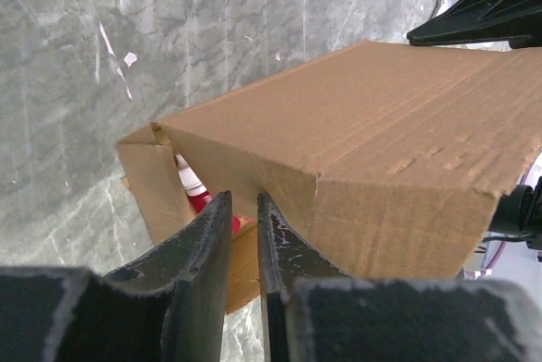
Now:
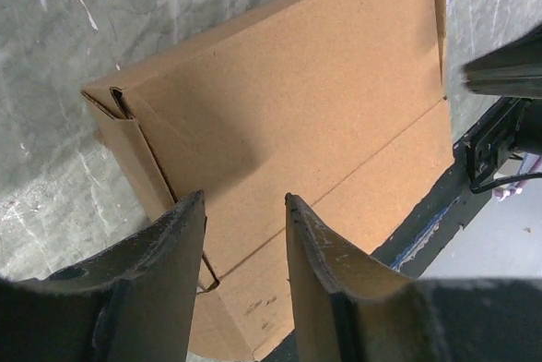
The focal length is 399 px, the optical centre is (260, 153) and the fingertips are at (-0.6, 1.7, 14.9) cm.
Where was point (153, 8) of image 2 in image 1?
[172, 87]
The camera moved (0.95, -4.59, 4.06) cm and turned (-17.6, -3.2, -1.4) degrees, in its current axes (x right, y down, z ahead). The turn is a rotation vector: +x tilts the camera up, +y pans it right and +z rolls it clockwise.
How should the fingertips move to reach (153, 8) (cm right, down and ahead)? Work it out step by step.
Same point in image 1: (172, 87)
Lens distortion: small
Without the rotation = (172, 87) rotated by (17.6, 3.2, 1.4) degrees = (191, -51)
Shift in y = -51 − 8 = -59 px
Pixels from centre = -51 − 153 = -204 px
Depth = (focal length × move down − pixels from centre × move ahead) ÷ shift = (399 × (-4.59) − (-204) × 4.06) ÷ (-59) = (-1831.41 − (-828.24)) ÷ (-59) = -1003.17 ÷ (-59) = 17.0 cm
Right of the camera = (x − centre x) × depth ÷ focal length = (153 − 260) × 17.0 ÷ 399 = -4.6 cm
Down from the camera = (y − centre y) × depth ÷ focal length = (8 − 153) × 17.0 ÷ 399 = -6.2 cm
From the fingertips = (right, down, depth) − fingertips = (-4.6, -6.2, 17.0) − (-0.6, 1.7, 14.9) = (-4.0, -7.9, 2.1) cm
Would closing now pinch that exact spot? no
